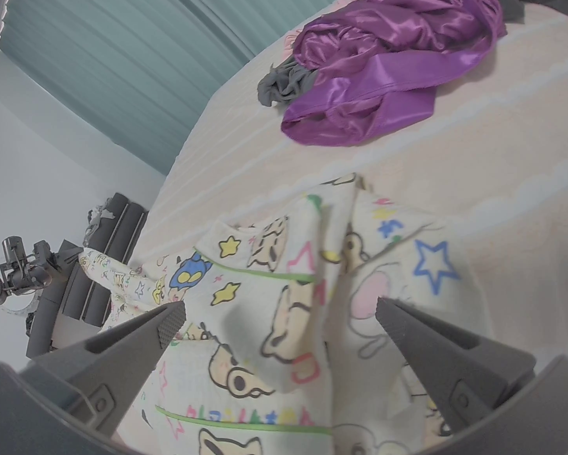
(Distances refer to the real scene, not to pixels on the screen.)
The distance separating the spot at pixel (439, 198) and the spot at pixel (242, 328) is roughly 13.2cm.
The camera is separated from the spot at pixel (214, 151) by 39.0cm.
The range from the camera to the spot at pixel (191, 89) is 127.4cm.
Measured in 3D, the distance from the spot at pixel (214, 151) to the spot at pixel (212, 213) is 19.9cm.
Checking the spot at pixel (156, 178) against the spot at pixel (295, 172), the farther from the camera turns out to be the spot at pixel (156, 178).
The estimated depth of the spot at pixel (242, 328) from the camera is 10.5cm.
As the crow flies, the spot at pixel (295, 172) to the spot at pixel (191, 89) is 167.1cm.
